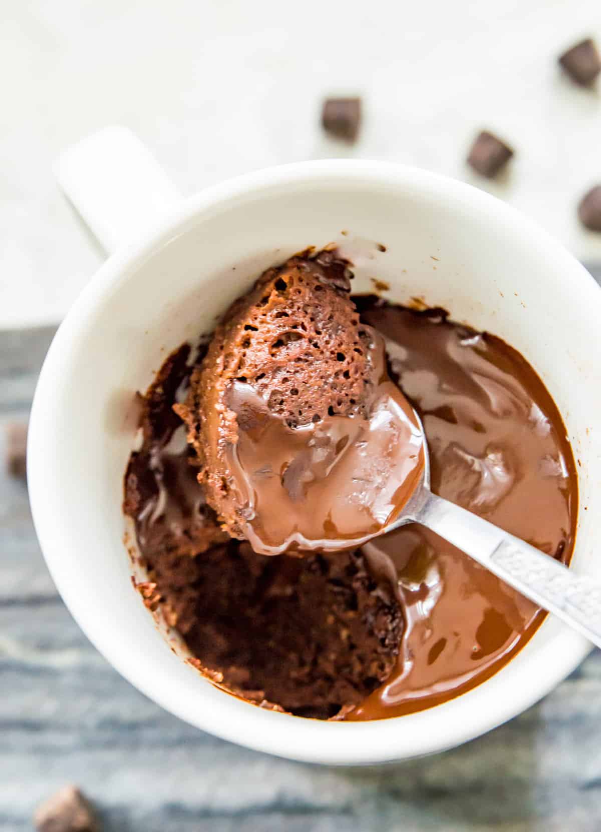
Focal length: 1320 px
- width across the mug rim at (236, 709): 9 cm
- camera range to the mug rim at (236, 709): 19 cm
